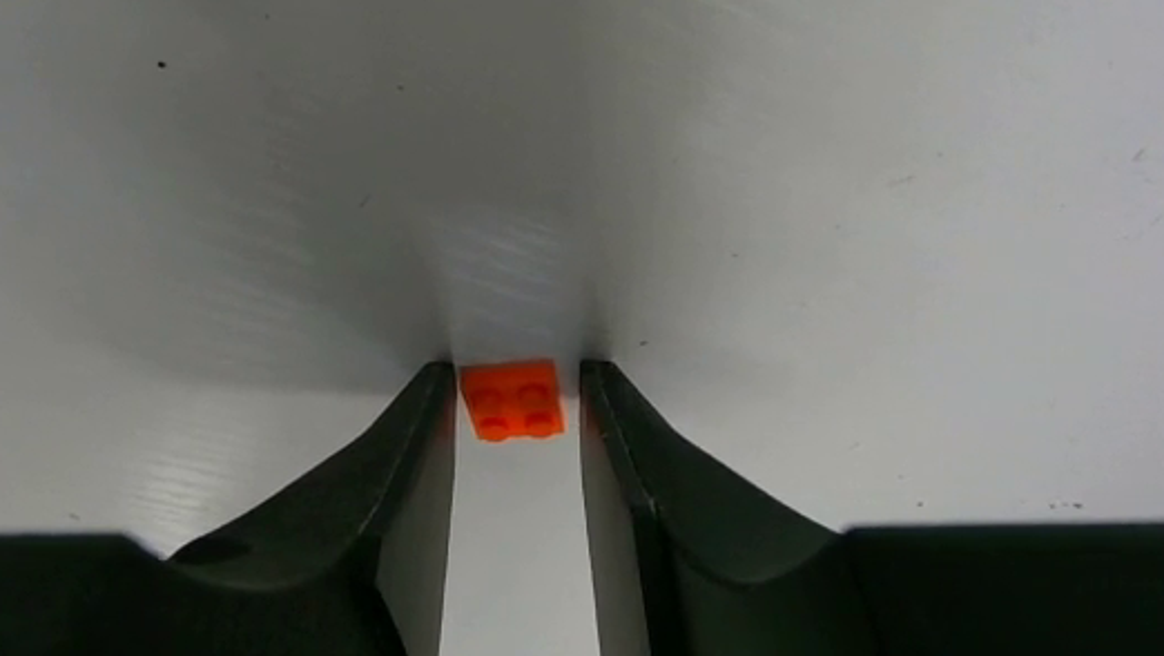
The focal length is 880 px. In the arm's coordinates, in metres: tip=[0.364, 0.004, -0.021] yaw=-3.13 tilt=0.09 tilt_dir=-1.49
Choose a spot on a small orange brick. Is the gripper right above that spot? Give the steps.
Small orange brick: pixel (511, 400)
Going straight down, the gripper lands at: (514, 377)
Gap right in the picture ≈ 0.000 m
Gap up in the picture ≈ -0.001 m
Picture right, in the arm's axes = (cos(yaw), sin(yaw)) = (cos(-3.13), sin(-3.13)) = (-1.000, -0.012)
Picture up, in the arm's axes = (-sin(yaw), cos(yaw)) = (0.012, -1.000)
Move = gap right × picture right + gap up × picture up = 0.000 × (-1.000, -0.012) + (-0.001) × (0.012, -1.000) = (0.000, 0.001) m
Target = tip + move = (0.364, 0.004) + (0.000, 0.001) = (0.364, 0.005) m
Distance to move = √(0.000² + 0.001²) = 0.001 m
Lined up (within 0.02 m)? 0.001 < 0.02, so yes
